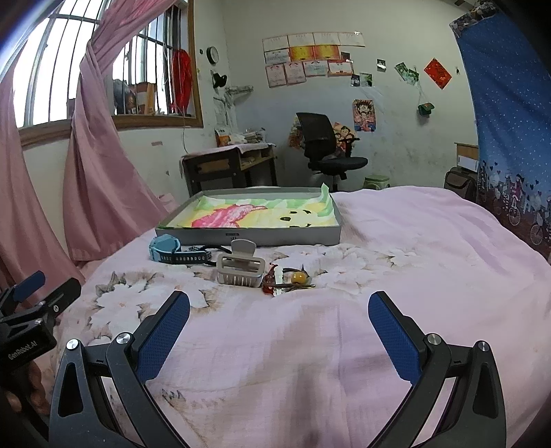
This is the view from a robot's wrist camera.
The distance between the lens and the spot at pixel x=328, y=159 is 1.86m.
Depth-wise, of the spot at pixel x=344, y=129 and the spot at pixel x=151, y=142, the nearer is the spot at pixel x=151, y=142.
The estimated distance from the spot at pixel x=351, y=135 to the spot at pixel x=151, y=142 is 1.91m.
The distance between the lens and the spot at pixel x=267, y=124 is 2.10m.
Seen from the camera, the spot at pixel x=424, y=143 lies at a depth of 1.83m.
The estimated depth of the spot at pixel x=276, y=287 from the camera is 0.24m.
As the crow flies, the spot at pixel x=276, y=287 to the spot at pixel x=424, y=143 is 2.55m.
